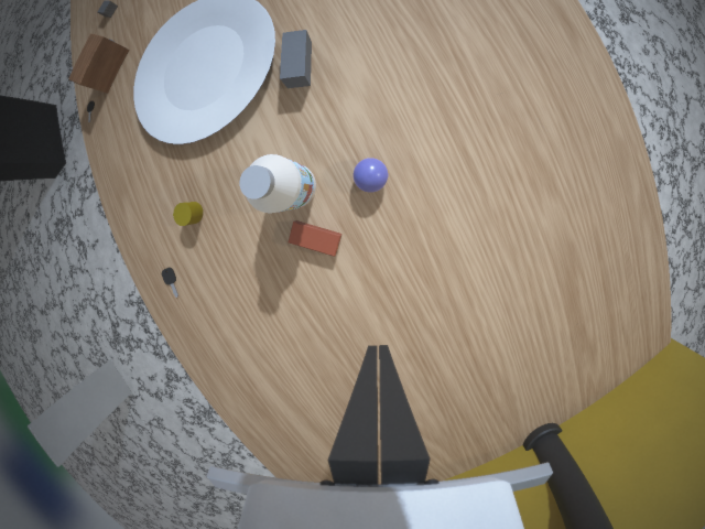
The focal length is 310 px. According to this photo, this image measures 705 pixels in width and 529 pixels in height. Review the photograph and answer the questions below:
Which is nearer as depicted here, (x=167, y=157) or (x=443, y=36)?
(x=443, y=36)

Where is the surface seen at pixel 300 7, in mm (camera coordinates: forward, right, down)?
(336, -88, -373)

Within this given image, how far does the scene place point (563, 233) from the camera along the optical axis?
15.04 inches

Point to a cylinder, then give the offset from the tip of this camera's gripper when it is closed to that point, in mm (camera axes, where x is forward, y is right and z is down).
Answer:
[187,213], offset (212, -241, -119)

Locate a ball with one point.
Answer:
[370, 174]

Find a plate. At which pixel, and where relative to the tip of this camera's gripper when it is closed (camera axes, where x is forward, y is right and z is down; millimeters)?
(203, 68), offset (194, -245, -338)

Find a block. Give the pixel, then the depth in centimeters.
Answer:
[314,238], 38.7 centimeters

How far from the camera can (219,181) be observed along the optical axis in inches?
15.74

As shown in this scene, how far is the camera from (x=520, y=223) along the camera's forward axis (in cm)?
38.5

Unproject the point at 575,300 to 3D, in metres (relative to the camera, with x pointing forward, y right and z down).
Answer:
(0.403, 0.358, 0.059)

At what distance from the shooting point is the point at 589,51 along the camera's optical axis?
309mm

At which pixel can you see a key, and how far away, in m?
(170, 279), 0.434 m

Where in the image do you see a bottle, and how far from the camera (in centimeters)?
(277, 184), 27.6 centimeters

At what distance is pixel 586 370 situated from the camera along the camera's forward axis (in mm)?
430

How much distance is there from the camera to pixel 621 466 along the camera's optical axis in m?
0.29

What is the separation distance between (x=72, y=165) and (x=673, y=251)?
3.55 m

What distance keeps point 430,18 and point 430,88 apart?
119 mm

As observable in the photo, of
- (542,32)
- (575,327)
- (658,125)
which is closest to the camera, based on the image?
(542,32)

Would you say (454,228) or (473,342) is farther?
(473,342)

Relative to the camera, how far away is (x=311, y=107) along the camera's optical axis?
1.217ft

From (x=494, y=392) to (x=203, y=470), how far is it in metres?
2.07

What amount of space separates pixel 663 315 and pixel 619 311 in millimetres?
165

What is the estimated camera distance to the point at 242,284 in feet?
1.41
